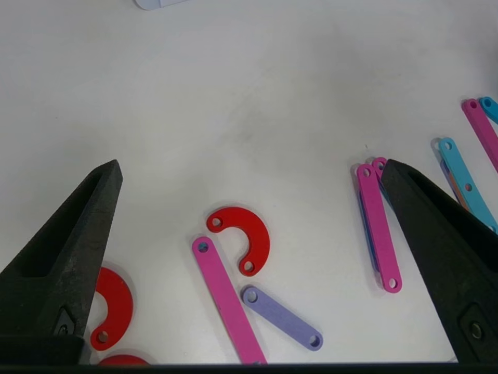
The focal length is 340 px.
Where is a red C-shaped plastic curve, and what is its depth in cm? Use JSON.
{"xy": [111, 284], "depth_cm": 28.3}
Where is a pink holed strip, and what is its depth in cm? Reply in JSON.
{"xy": [473, 112], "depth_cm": 39.1}
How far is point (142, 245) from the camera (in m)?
0.301
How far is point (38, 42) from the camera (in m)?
0.327
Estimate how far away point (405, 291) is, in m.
0.337
